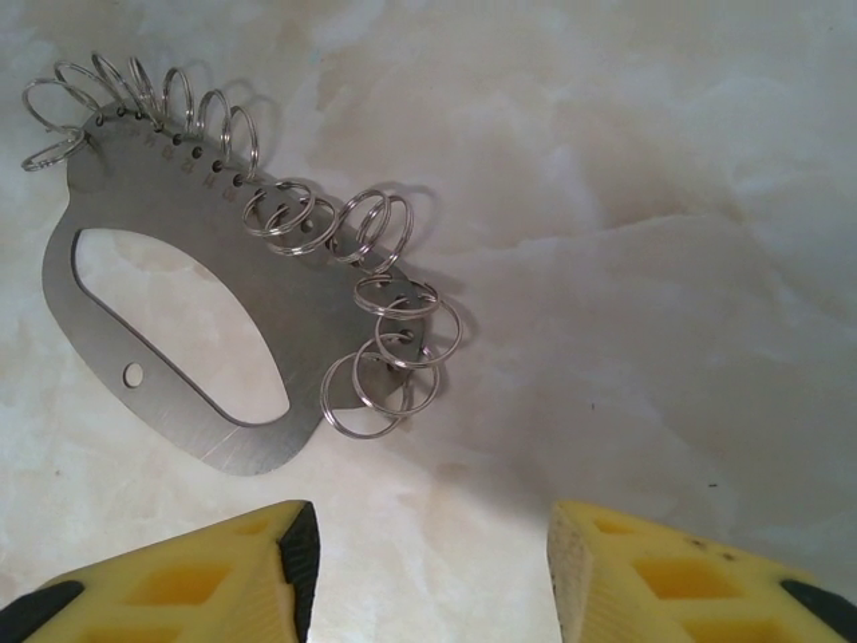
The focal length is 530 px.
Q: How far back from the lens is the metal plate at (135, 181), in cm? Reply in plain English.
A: From where the picture was taken, the metal plate at (135, 181) is about 18.0 cm away.
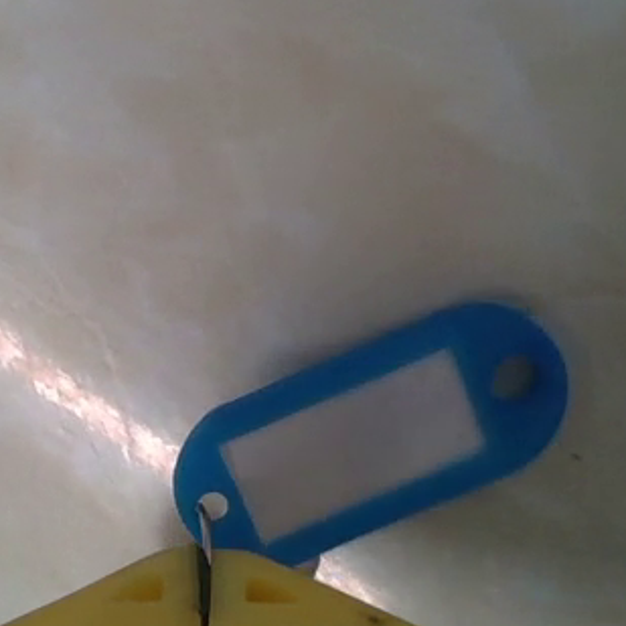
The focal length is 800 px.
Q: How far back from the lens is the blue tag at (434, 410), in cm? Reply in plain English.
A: From where the picture was taken, the blue tag at (434, 410) is about 9.8 cm away.
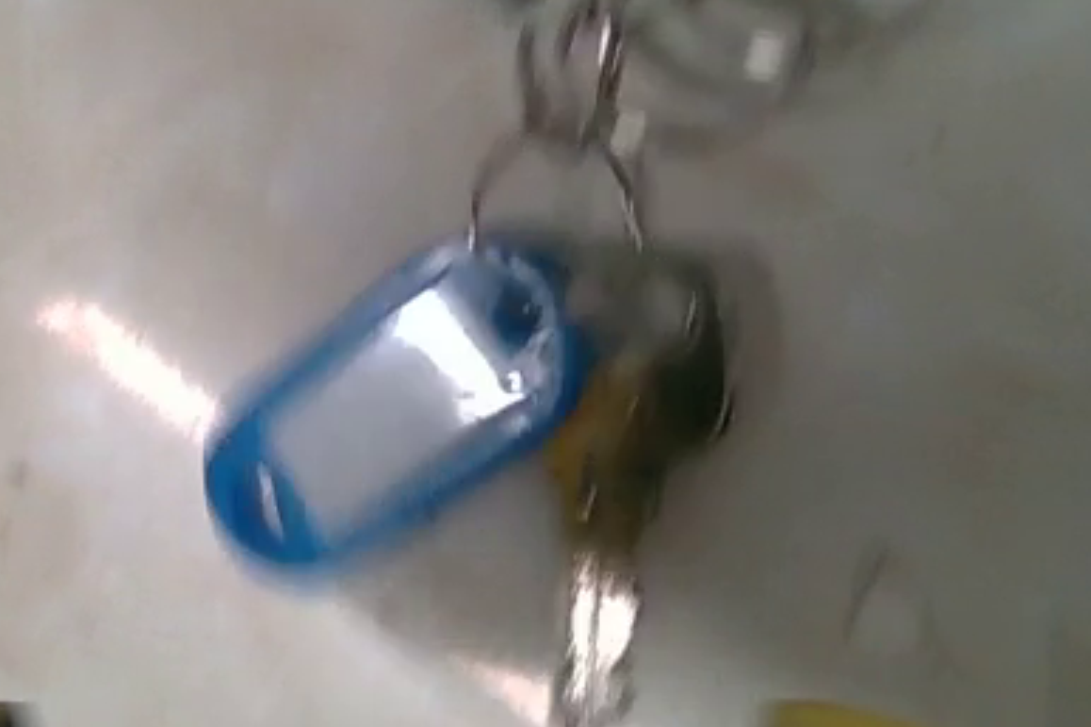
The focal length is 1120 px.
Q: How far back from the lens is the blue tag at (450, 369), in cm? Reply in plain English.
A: From where the picture was taken, the blue tag at (450, 369) is about 11.0 cm away.
